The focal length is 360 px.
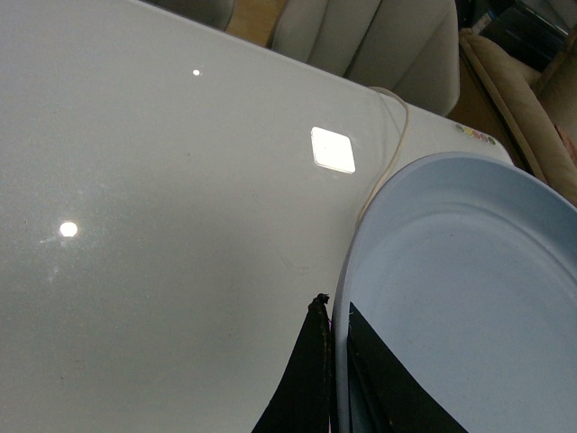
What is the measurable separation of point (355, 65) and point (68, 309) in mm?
792

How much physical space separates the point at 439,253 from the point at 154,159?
1.124 ft

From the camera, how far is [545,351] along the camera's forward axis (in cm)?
14.7

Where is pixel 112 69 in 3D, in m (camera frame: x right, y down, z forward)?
(-0.218, -0.187, 0.440)

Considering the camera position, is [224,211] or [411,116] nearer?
[224,211]

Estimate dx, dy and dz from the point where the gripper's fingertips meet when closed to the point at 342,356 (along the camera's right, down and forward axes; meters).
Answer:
(0.003, 0.009, -0.021)

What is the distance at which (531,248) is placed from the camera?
0.559 feet

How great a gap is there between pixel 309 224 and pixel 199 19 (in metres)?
0.44

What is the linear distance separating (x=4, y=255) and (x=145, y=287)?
11.2 cm

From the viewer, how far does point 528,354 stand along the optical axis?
14.2 centimetres

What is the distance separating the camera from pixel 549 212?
0.17m

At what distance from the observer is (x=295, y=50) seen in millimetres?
719

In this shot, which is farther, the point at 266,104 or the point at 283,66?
the point at 283,66

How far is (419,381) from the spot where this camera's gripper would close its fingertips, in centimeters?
4.8

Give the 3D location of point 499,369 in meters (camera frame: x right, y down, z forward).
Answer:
(0.078, 0.055, 0.132)

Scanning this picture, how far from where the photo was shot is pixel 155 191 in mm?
382

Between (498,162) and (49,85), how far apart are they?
442 mm

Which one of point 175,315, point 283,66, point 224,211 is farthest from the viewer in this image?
point 283,66

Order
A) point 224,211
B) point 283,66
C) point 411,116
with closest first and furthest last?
1. point 224,211
2. point 283,66
3. point 411,116

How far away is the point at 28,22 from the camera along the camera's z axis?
1.376 feet

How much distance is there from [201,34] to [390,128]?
1.189ft

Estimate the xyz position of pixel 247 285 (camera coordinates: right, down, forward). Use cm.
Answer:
(-4.3, 6.7, 37.6)

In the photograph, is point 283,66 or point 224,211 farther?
point 283,66

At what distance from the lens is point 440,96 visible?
0.83m

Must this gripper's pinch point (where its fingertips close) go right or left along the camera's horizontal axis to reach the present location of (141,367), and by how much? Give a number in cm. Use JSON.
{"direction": "left", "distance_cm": 13.0}

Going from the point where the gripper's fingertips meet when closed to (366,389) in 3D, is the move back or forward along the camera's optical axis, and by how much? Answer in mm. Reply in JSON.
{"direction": "back", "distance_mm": 32}

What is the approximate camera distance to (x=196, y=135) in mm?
447
